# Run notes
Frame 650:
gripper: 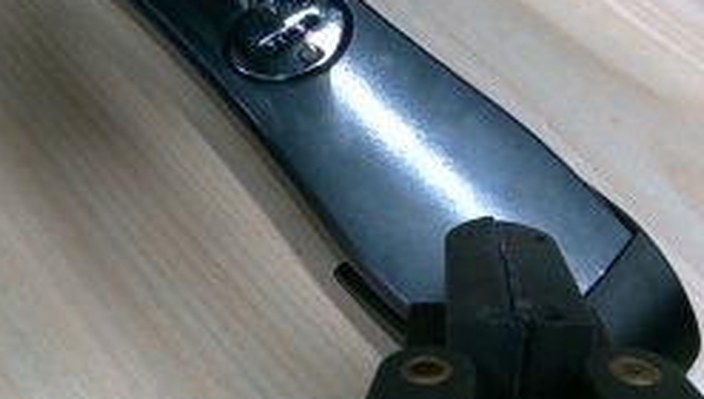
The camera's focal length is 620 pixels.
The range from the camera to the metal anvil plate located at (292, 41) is 13.9cm.
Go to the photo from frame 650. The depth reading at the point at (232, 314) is 12.8cm.
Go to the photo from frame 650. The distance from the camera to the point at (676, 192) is 13.5cm.
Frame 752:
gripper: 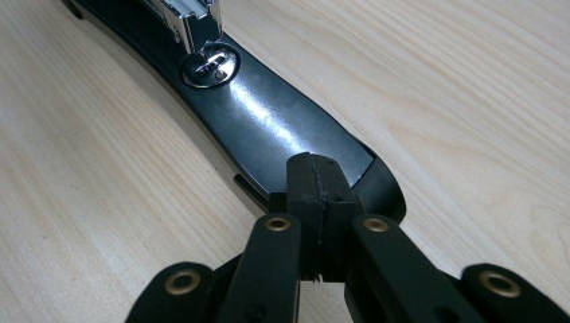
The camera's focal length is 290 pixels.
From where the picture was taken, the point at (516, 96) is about 16.1cm away.
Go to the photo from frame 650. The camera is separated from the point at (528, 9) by 16.2cm.
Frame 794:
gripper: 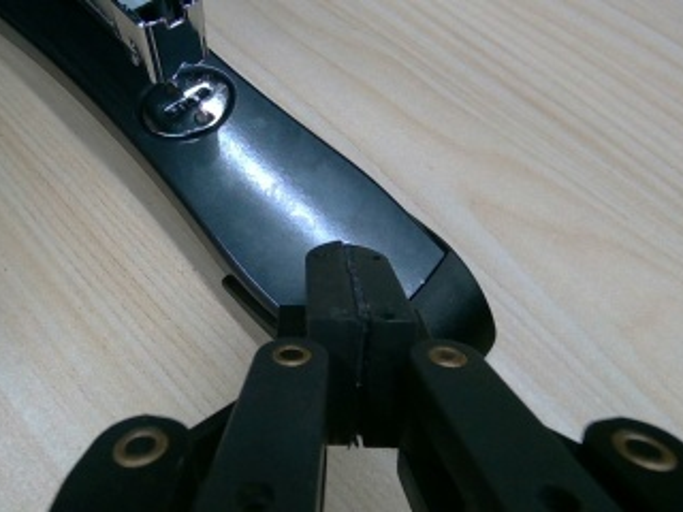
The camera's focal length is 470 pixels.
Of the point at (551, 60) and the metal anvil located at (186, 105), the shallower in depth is the metal anvil located at (186, 105).
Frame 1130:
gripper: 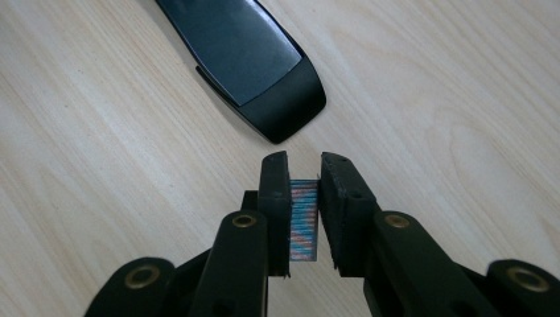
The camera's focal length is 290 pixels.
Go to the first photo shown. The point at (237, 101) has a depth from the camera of 13.7cm.
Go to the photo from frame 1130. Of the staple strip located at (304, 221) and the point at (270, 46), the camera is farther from the point at (270, 46).
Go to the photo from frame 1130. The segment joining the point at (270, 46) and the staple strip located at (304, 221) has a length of 9.5cm.
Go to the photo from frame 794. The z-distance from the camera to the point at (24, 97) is 14.2cm.
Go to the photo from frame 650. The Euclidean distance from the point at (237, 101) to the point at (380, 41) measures 3.3cm.
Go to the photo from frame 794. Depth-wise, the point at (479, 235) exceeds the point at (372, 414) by 6.9cm.
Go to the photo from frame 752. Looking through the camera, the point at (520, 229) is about 13.0cm away.
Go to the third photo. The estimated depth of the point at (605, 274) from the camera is 14.7cm.
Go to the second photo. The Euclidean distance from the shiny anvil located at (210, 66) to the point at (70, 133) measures 7.1cm.
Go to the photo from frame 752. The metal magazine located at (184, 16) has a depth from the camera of 10.7cm.
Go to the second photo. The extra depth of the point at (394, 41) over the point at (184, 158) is 3.9cm.
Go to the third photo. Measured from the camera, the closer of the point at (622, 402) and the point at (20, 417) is the point at (20, 417).
